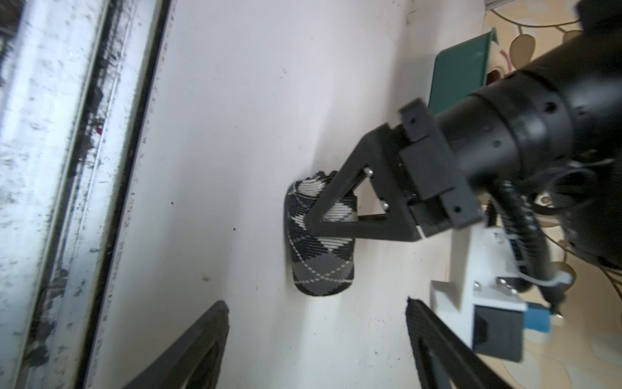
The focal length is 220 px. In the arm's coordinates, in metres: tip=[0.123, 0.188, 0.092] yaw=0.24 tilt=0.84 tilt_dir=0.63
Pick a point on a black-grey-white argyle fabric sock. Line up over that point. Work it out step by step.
Black-grey-white argyle fabric sock: pixel (322, 265)
Spot straight below the gripper: (223, 246)
Error right in the image ≈ 0.050 m
Error up in the image ≈ -0.014 m
Image right, in the arm's axes = (cos(yaw), sin(yaw)) = (cos(0.24), sin(0.24)) = (0.971, 0.238)
Image up, in the arm's axes = (-sin(yaw), cos(yaw)) = (-0.238, 0.971)
Move = error right * image right + error up * image up = 0.050 * (0.971, 0.238) + (-0.014) * (-0.238, 0.971) = (0.052, -0.002) m
Goal = tip + move = (0.123, 0.188) + (0.052, -0.002) = (0.175, 0.186) m
Distance to move = sqrt(0.052^2 + (-0.002)^2) = 0.052 m
Already lined up (within 0.02 m)? 0.052 >= 0.02, so no
